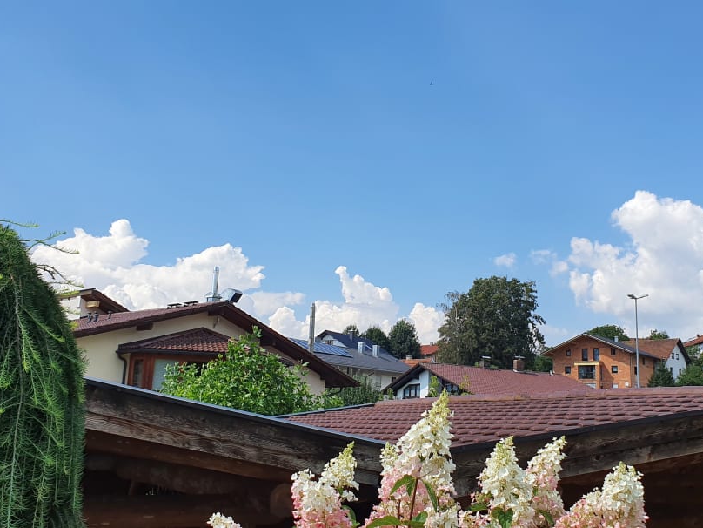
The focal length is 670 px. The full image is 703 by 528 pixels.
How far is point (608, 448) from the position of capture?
357 cm

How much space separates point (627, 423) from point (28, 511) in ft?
9.55

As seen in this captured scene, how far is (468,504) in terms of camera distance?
351 cm

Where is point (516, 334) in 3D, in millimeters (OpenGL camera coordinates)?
(14432, -6117, -57557)

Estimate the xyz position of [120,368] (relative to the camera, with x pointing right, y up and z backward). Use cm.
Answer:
(-678, -311, -2054)

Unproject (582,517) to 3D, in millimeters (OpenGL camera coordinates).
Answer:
(563, -617, -1591)

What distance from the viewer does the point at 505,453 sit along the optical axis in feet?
4.96

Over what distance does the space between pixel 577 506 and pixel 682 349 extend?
78.6m

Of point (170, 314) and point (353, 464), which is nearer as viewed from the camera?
point (353, 464)

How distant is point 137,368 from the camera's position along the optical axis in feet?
67.4

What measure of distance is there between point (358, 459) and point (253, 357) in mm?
6342

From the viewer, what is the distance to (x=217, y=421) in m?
3.30

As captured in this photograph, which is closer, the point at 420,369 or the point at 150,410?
the point at 150,410

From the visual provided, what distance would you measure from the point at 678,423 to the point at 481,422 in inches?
53.3

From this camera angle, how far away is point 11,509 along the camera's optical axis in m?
1.92

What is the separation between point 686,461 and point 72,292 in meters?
3.57

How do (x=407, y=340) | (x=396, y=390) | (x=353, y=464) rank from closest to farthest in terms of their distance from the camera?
1. (x=353, y=464)
2. (x=396, y=390)
3. (x=407, y=340)

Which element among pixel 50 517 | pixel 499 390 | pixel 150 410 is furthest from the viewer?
pixel 499 390

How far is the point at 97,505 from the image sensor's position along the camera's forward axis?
11.5 ft

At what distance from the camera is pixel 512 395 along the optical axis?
6515 millimetres

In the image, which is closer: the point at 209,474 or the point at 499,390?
the point at 209,474

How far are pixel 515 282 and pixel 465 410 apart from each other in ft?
178

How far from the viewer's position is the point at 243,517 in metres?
3.69
